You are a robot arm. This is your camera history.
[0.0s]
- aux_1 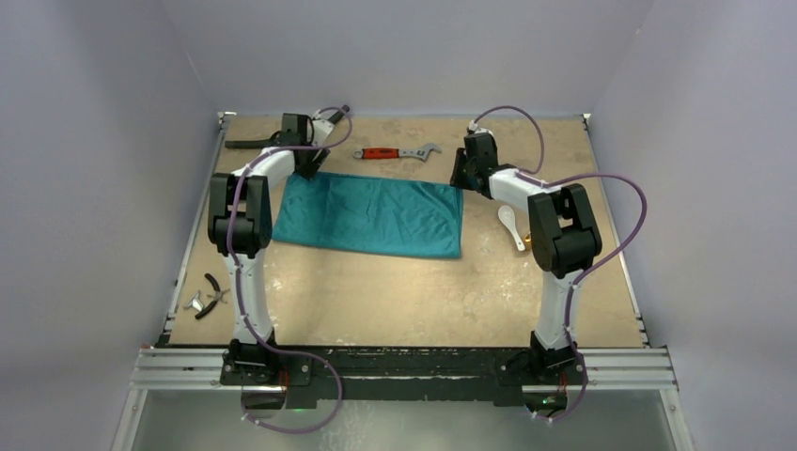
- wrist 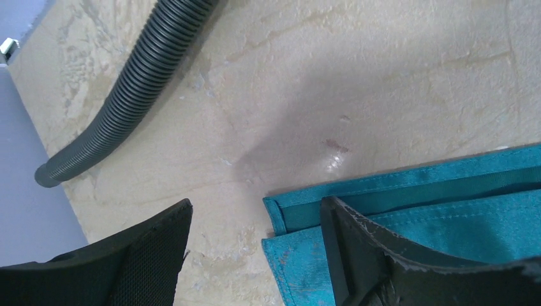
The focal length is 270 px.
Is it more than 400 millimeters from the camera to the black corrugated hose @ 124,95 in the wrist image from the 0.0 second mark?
No
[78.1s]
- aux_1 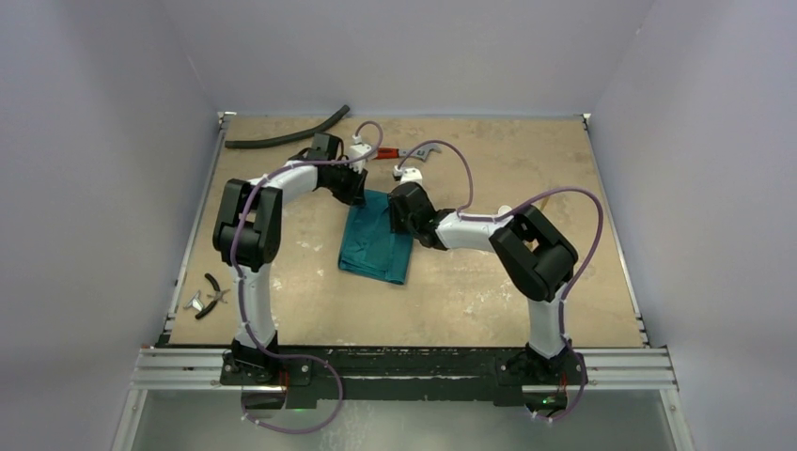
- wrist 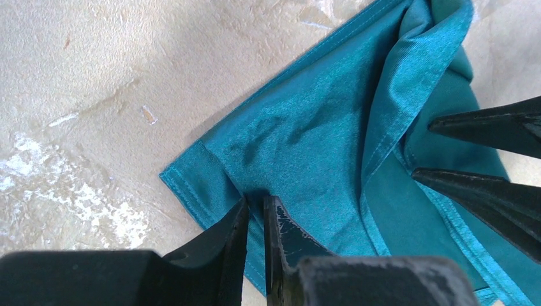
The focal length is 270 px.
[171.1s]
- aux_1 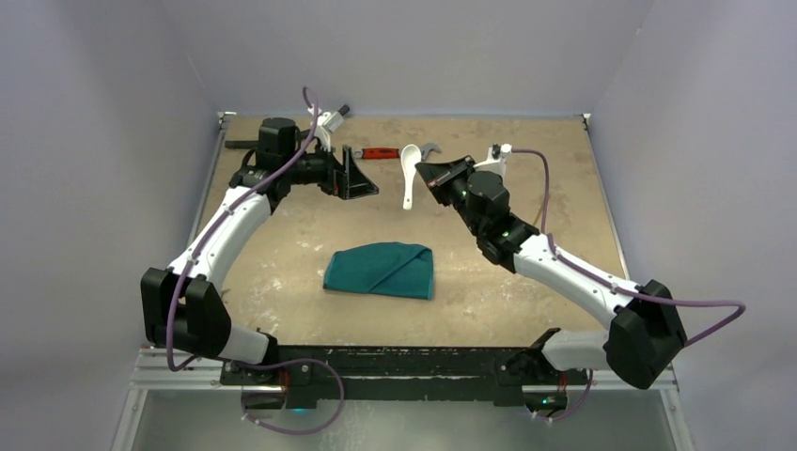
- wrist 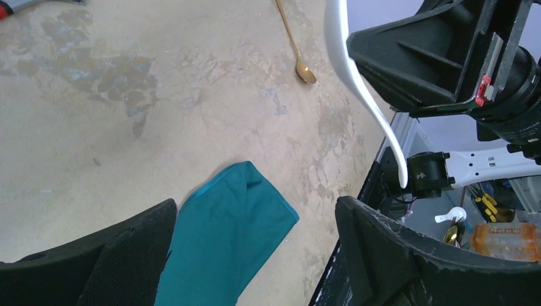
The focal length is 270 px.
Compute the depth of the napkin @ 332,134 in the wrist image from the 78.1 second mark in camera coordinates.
159 millimeters, roughly.
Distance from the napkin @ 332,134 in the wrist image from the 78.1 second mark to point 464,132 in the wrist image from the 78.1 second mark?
roughly 77 millimeters
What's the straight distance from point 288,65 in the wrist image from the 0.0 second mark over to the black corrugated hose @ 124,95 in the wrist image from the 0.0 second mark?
Best guess: 103 millimeters.
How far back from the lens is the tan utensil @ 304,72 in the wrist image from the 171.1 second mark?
About 541 millimeters.
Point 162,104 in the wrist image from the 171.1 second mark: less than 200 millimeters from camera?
No
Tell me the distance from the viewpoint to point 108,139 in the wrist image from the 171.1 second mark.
325 millimeters.
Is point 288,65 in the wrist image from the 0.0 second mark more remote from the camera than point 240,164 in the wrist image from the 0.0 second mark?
No
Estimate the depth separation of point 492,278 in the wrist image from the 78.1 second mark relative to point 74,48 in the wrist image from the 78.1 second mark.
It's 78 millimeters farther away.
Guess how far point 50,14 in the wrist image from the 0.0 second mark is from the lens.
224 millimeters.
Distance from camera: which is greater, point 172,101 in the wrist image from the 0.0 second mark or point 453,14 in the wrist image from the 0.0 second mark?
I'd go with point 172,101 in the wrist image from the 0.0 second mark.
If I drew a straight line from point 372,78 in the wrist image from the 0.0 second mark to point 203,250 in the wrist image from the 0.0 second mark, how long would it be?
That's roughly 168 millimeters.
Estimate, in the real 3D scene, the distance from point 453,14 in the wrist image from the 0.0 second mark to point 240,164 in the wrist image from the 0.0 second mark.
Roughly 131 millimeters.
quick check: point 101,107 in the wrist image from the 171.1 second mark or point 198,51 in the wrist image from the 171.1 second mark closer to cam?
Should be point 101,107 in the wrist image from the 171.1 second mark.
